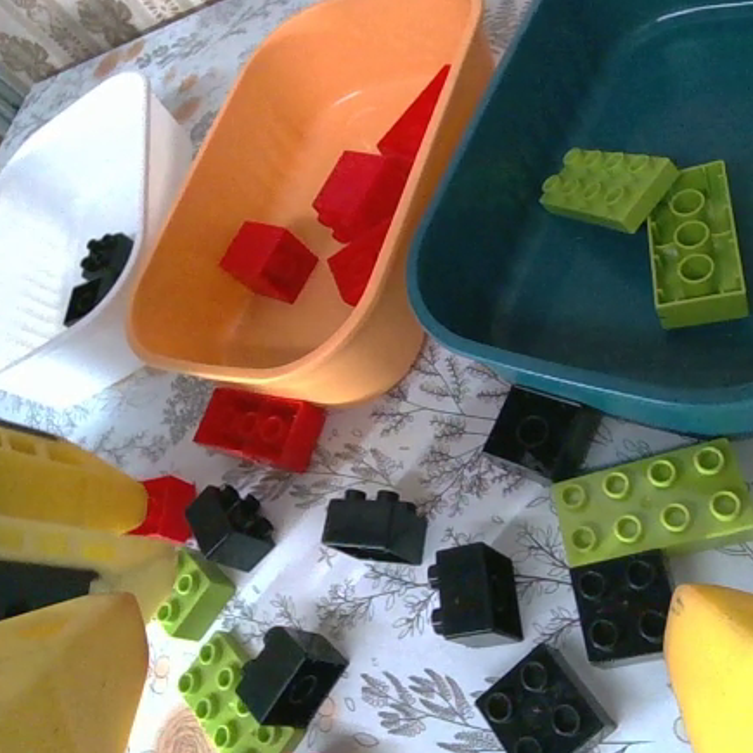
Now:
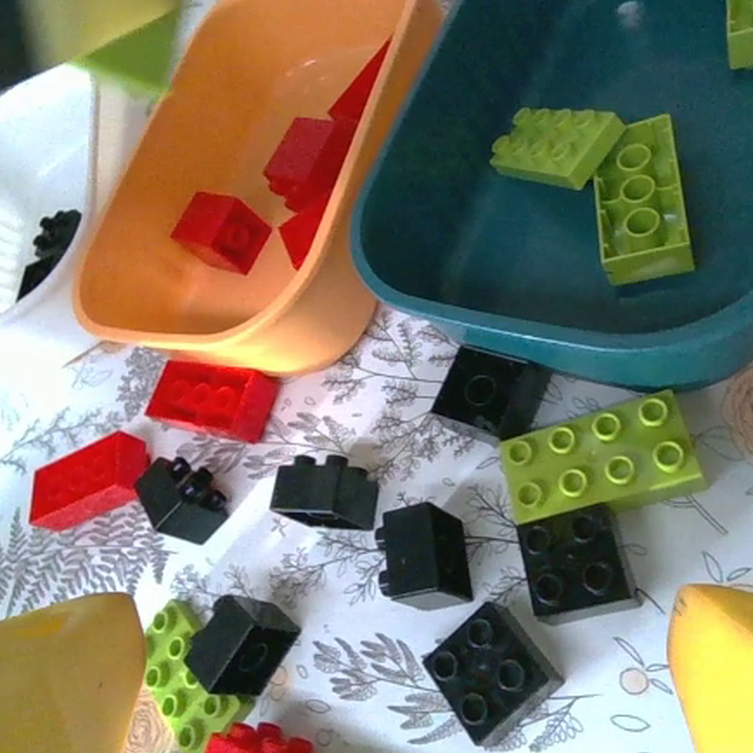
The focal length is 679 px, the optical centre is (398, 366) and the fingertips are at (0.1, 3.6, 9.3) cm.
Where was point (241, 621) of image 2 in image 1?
[293, 654]
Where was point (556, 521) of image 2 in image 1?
[610, 567]
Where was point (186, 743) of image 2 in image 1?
out of view
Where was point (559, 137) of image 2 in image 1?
[613, 180]
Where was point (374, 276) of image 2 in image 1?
[432, 317]
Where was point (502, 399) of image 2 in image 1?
[555, 441]
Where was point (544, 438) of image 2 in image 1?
[598, 483]
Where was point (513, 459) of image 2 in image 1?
[566, 502]
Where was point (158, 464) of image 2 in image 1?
[207, 492]
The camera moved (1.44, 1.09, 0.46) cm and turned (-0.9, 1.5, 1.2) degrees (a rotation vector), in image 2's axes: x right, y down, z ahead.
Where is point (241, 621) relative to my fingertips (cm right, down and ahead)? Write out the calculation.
Match in image 1: (293, 654)
Lens distortion: small
With the camera's turn undone = (293, 654) rotated by (0.9, -1.5, -1.2) degrees = (281, 645)
Shift in x = 281 - 241 = 40 px
Pixels from centre = 281 - 398 = -117 px
Depth = (focal length · move right - pixels from centre · move ahead) / shift = (679 · 1.44 - (-117) · 0.46) / 40 = (977.76 - (-53.82)) / 40 = 1031.58 / 40 = 25.8 cm
Right of the camera = (x - centre x) · depth / focal length = (241 - 398) · 25.8 / 679 = -6.0 cm
Down from the camera = (y - centre y) · depth / focal length = (621 - 366) · 25.8 / 679 = 9.7 cm
Offset = (right, down, depth) - fingertips = (-6.0, 9.7, 25.8) - (0.1, 3.6, 9.3) = (-6.1, 6.1, 16.5) cm
Would closing now pinch that exact spot? no
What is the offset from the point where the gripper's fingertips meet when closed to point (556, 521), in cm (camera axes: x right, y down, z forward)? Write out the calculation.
Match in image 1: (610, 567)
Lens distortion: small
With the camera's turn undone = (610, 567) rotated by (0.9, -1.5, -1.2) degrees = (594, 550)
Shift in x = 594 - 556 = 38 px
Pixels from centre = 594 - 398 = 196 px
Depth = (focal length · move right - pixels from centre · move ahead) / shift = (679 · 1.44 - 196 · 0.46) / 38 = (977.76 - 90.16) / 38 = 887.6 / 38 = 23.4 cm
Right of the camera = (x - centre x) · depth / focal length = (556 - 398) · 23.4 / 679 = 5.4 cm
Down from the camera = (y - centre y) · depth / focal length = (521 - 366) · 23.4 / 679 = 5.3 cm
Offset = (right, down, depth) - fingertips = (5.4, 5.3, 23.4) - (0.1, 3.6, 9.3) = (5.3, 1.7, 14.1) cm
Would closing now pinch that exact spot? no
